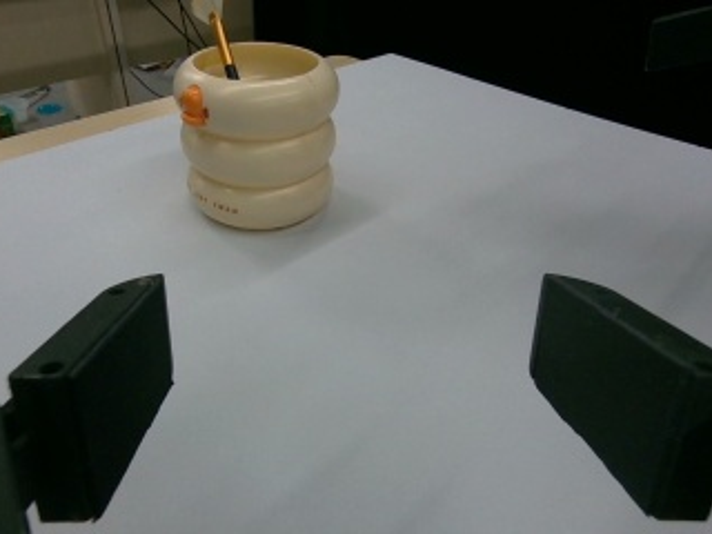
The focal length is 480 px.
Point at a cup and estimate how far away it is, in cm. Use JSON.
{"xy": [256, 130], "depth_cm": 27.5}
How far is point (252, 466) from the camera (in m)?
0.19
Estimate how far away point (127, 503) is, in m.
0.18
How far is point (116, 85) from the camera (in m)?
1.66
